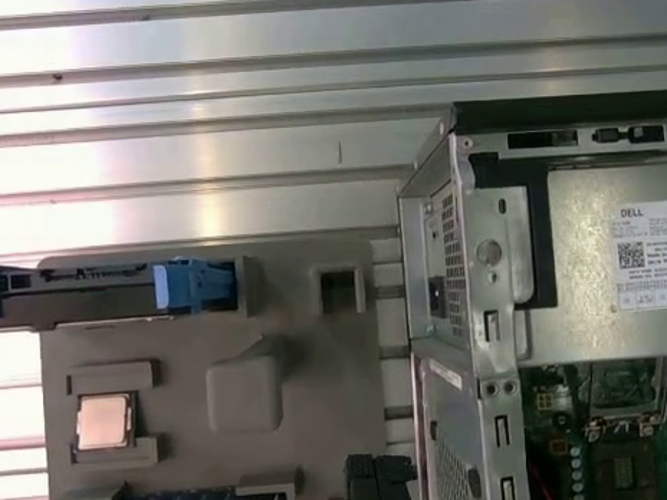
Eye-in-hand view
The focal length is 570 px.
The 3D distance between the spot at (440, 236) and the spot at (48, 466) comes to 29 cm.
The z-distance from the camera to the spot at (240, 262) is 33 cm.
The photo places the spot at (440, 236) at a depth of 33 cm.
Between the spot at (48, 466) and the spot at (486, 450), the one closer to the camera is the spot at (486, 450).
Along the camera's viewing axis, the spot at (621, 51) is 39 cm out.
The estimated depth of the spot at (177, 227) from the camera is 38 cm.
From where the picture was taken, the spot at (360, 220) is about 38 cm away.
